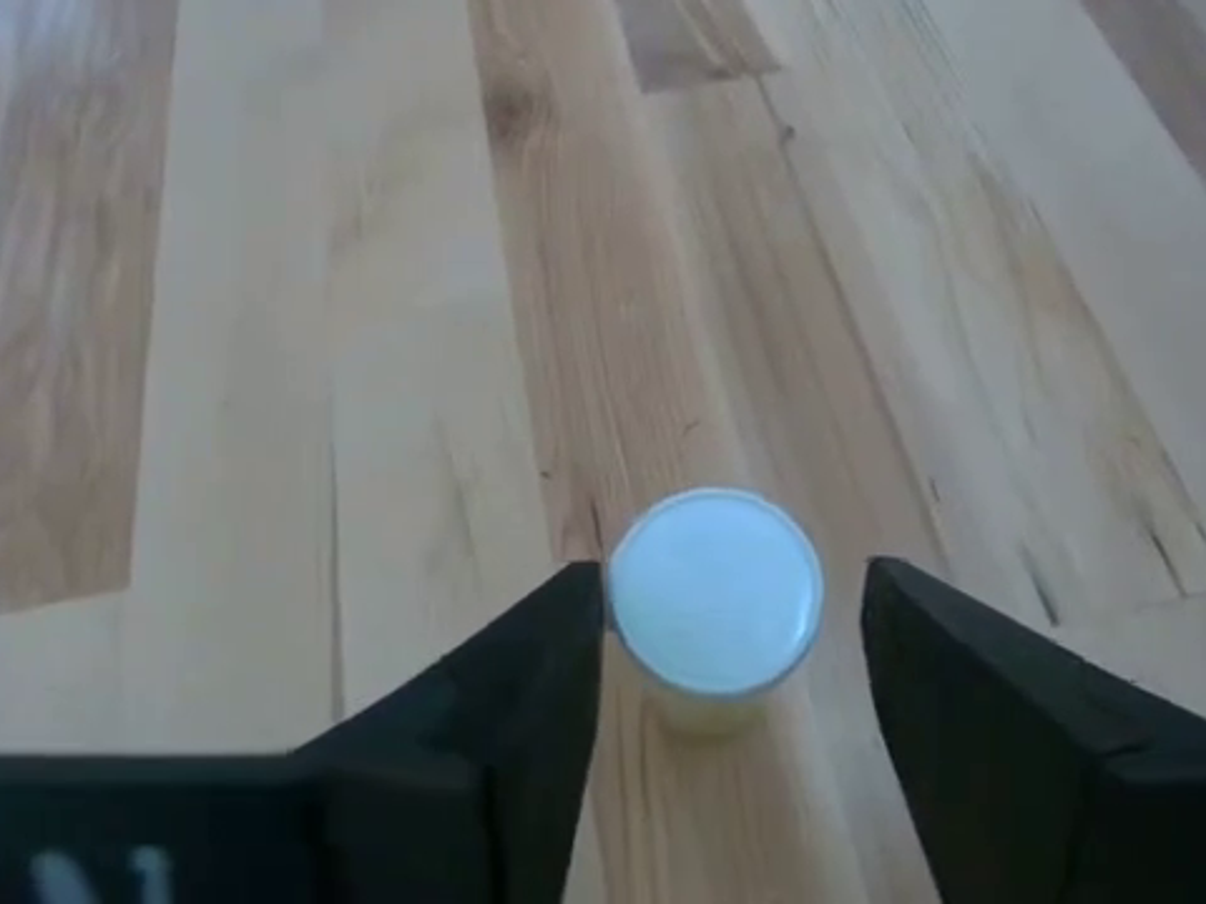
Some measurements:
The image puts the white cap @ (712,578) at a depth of 99 millimeters.
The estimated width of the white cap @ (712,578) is 26 millimeters.
